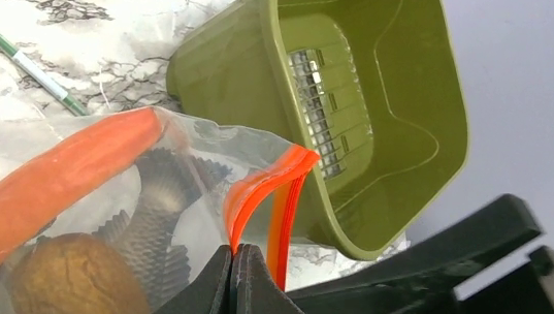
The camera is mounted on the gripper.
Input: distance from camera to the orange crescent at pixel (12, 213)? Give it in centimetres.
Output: 20.6
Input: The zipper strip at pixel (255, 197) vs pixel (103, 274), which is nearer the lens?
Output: zipper strip at pixel (255, 197)
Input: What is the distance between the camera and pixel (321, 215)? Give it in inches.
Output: 14.3
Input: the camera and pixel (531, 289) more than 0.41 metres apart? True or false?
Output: False.
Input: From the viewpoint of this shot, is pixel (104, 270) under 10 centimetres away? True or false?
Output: False.
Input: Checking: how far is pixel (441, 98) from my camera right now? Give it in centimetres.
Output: 65.4
